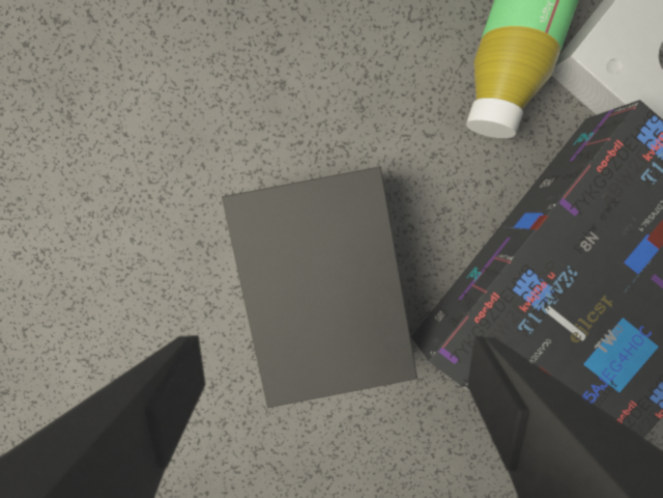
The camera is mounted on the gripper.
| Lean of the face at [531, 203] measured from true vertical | 0° |
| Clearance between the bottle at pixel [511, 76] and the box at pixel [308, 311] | 6.4 centimeters |
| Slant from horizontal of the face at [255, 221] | 0° |
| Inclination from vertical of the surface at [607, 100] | 0° |
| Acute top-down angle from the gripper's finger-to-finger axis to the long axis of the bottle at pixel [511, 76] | 72° |
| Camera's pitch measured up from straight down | 6° |
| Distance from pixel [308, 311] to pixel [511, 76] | 18.0 centimeters |
